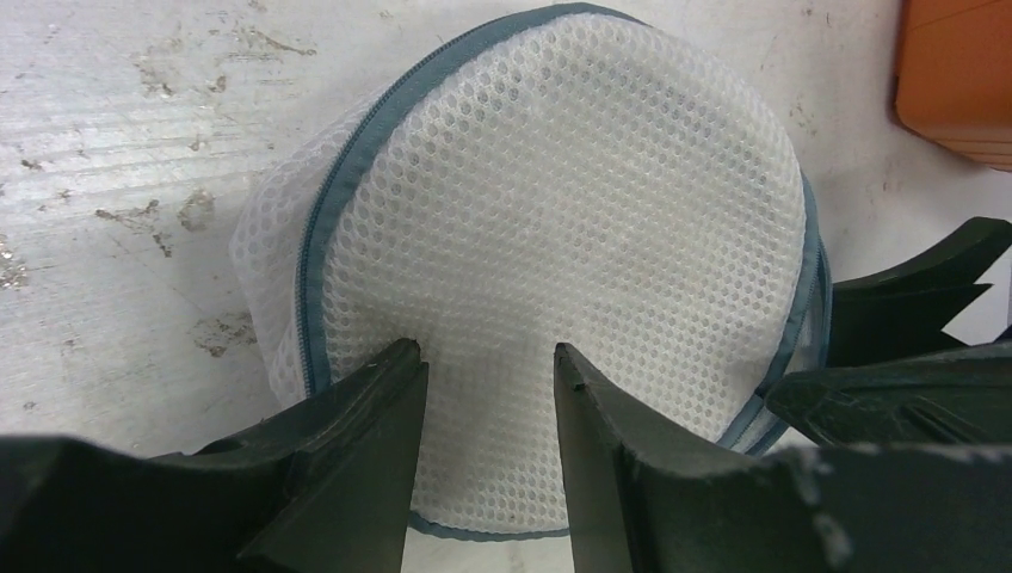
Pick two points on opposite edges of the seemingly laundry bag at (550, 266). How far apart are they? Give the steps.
Real span: about 17.1 cm
Edge pixels: (270, 377), (799, 168)
Span in pixels = sqrt((799 - 270)^2 + (377 - 168)^2) = 569 px
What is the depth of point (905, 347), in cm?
22.9
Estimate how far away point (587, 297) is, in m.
0.158
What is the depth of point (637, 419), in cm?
8.9
